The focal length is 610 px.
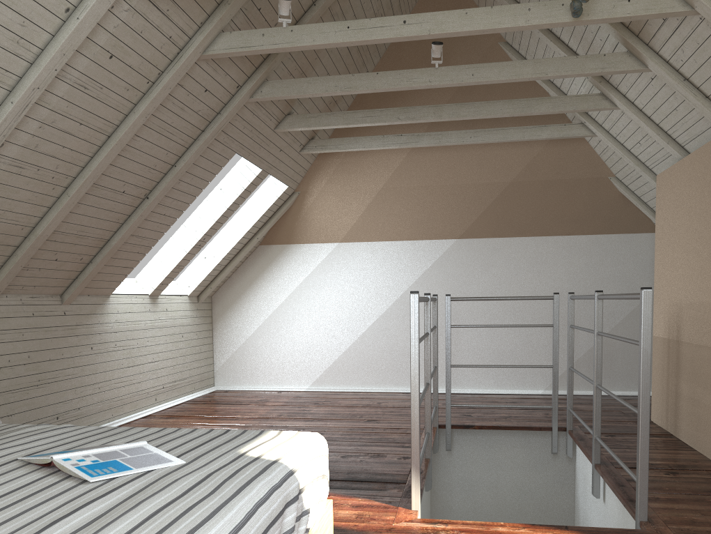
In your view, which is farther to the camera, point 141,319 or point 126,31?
point 141,319

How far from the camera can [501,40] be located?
4314mm

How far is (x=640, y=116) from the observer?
3.56 meters

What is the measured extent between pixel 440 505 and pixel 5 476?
3466mm

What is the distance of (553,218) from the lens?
16.3 feet

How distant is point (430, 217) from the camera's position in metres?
5.12

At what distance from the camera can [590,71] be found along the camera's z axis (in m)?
3.11

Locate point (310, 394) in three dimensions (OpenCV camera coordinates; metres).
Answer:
(-0.39, 1.09, 5.16)

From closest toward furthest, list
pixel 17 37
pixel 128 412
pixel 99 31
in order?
pixel 17 37, pixel 99 31, pixel 128 412

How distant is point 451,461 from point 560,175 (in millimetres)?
2306

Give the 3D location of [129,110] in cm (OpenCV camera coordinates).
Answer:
(-99, -68, 279)

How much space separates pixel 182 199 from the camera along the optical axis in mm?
3754

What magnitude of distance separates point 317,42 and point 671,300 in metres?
2.42

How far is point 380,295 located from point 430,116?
1850 mm

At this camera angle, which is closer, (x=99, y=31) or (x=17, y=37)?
(x=17, y=37)

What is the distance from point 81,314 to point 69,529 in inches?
120

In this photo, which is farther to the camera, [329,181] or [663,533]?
[329,181]

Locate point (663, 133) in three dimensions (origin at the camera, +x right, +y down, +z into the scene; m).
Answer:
(1.71, -0.73, 3.54)

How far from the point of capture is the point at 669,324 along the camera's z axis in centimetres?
356

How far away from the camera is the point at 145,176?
10.7 ft

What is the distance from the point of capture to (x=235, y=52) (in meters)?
2.81

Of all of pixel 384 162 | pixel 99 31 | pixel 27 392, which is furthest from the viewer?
pixel 384 162

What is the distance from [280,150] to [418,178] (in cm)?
117
